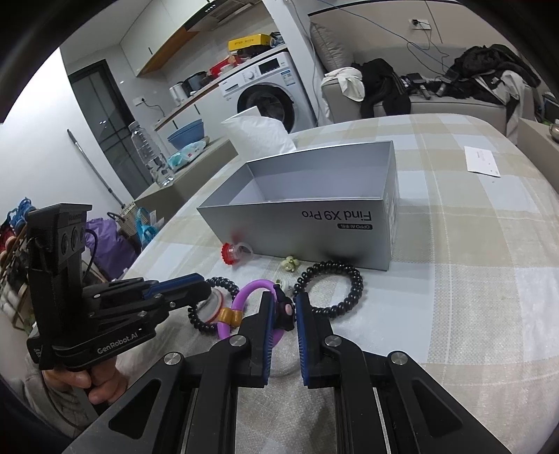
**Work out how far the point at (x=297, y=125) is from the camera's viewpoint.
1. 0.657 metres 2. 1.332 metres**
2. 1.332 metres

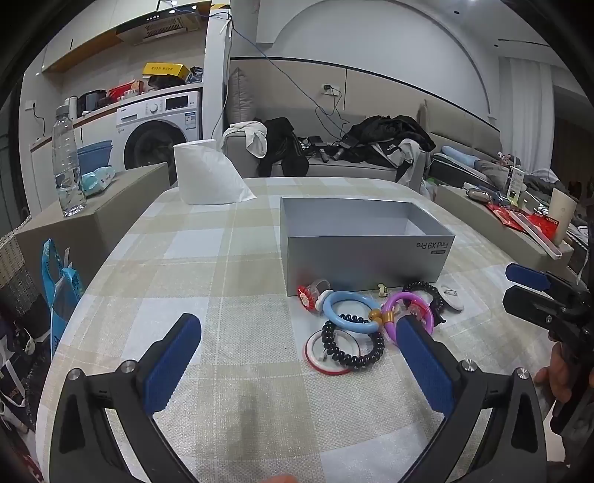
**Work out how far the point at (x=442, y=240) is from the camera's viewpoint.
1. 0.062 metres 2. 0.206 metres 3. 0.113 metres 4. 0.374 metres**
2. 0.206 metres

